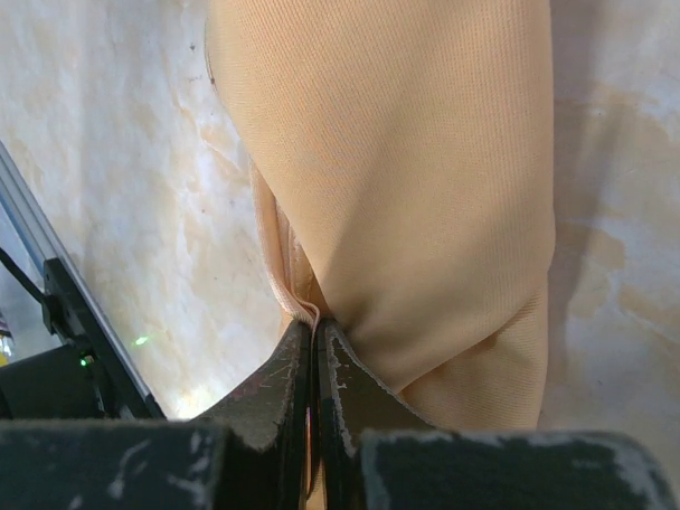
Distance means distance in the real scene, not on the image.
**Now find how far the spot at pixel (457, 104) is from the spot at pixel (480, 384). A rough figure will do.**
That's roughly 6 cm.

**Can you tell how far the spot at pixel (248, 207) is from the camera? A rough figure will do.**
The depth is 17 cm.

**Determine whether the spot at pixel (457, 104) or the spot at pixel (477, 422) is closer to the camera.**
That's the spot at pixel (457, 104).

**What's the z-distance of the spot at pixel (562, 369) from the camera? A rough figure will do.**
Its depth is about 10 cm.

